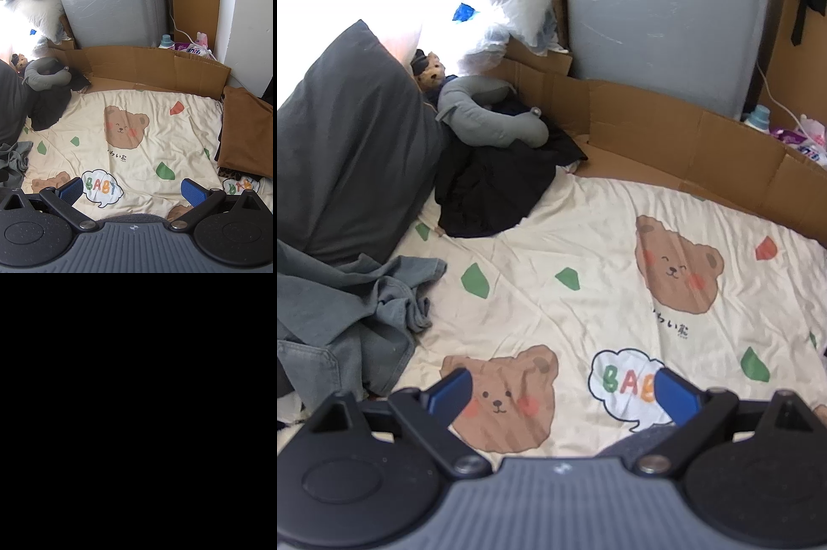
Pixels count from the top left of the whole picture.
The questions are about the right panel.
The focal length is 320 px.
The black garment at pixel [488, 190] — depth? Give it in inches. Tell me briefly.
Along the camera's viewing axis, the black garment at pixel [488, 190] is 24.6 inches out.
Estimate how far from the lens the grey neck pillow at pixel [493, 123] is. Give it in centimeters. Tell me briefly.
Along the camera's viewing axis, the grey neck pillow at pixel [493, 123] is 59.6 centimeters out.
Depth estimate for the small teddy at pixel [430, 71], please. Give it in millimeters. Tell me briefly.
From the viewpoint of this photo, the small teddy at pixel [430, 71] is 593 millimeters away.
